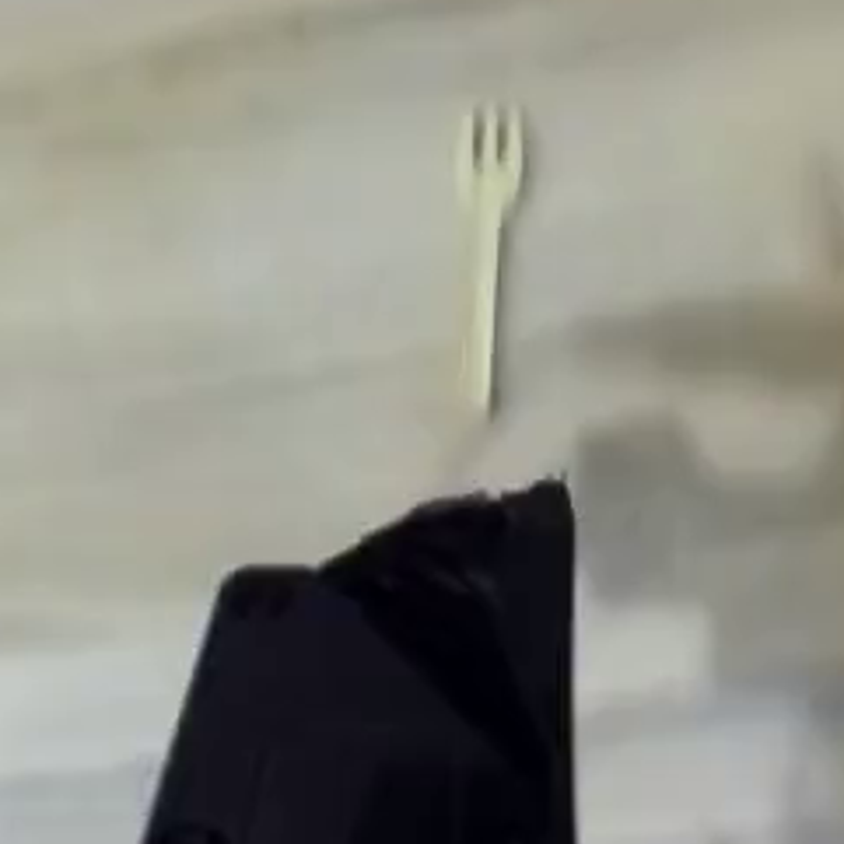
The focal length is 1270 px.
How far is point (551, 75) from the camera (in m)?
0.466
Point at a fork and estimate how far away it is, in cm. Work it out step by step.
Location: (495, 124)
Opposite edges: (490, 106), (490, 414)
Apparent size = 414 - 106 = 308 px
Physical size ~ 11.3 cm
Distance from the camera = focal length * physical size / apparent size = 1270 * 11.3 / 308 = 46.6 cm
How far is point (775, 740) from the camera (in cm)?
45.0
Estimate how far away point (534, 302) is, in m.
0.465
